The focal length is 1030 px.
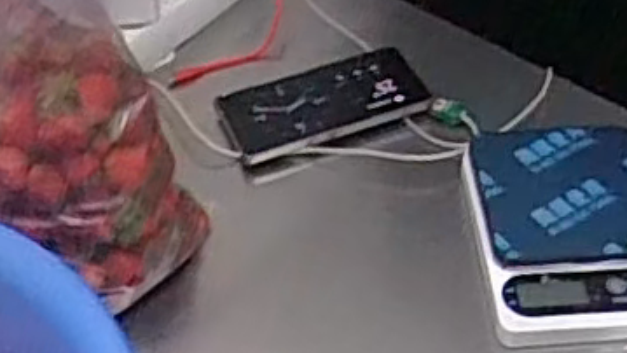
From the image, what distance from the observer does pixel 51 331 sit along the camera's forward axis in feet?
2.00

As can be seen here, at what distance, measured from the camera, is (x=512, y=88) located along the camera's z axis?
95.0 centimetres

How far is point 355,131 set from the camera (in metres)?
0.83

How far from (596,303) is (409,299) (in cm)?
14.8

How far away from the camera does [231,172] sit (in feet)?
2.68

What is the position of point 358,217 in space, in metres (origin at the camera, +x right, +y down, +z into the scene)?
(0.036, 0.032, 0.817)

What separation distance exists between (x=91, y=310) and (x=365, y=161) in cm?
30.4

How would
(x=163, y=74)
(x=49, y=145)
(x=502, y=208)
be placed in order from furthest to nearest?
(x=163, y=74)
(x=502, y=208)
(x=49, y=145)

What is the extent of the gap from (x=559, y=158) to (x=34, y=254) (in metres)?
0.39

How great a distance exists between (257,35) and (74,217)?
36.4cm

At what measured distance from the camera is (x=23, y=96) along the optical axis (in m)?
0.63

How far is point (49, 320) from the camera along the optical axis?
60.8cm

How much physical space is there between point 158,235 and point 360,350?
189 millimetres

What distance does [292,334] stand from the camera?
30.37 inches

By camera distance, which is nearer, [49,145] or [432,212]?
[49,145]

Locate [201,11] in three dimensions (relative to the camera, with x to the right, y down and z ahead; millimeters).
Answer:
(-102, -151, 942)

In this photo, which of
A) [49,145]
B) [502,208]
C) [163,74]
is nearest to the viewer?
[49,145]

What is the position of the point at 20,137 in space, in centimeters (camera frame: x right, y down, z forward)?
(-17.5, -2.4, 62.3)

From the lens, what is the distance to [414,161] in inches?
32.01

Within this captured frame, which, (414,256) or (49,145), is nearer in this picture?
(49,145)

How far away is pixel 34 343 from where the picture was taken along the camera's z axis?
0.62 metres

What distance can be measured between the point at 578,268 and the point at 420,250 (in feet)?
0.44

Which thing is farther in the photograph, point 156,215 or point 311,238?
point 311,238
